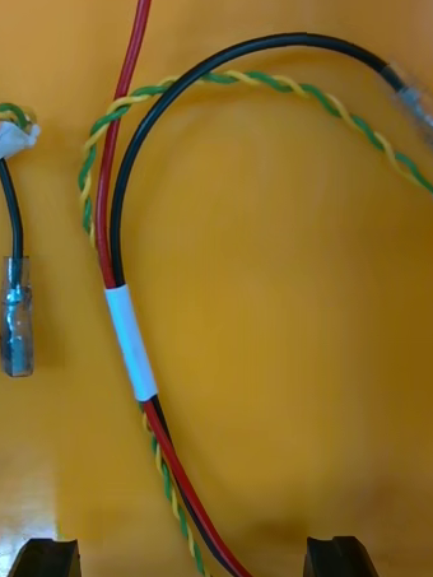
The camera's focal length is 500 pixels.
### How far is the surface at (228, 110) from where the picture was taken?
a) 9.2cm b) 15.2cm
a

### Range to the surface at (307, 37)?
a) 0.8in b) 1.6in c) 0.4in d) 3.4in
d

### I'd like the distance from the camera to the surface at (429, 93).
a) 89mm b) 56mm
a

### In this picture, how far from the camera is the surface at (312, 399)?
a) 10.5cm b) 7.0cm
a

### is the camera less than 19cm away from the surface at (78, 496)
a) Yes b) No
a

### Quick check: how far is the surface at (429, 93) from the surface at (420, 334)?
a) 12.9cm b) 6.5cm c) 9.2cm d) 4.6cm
d

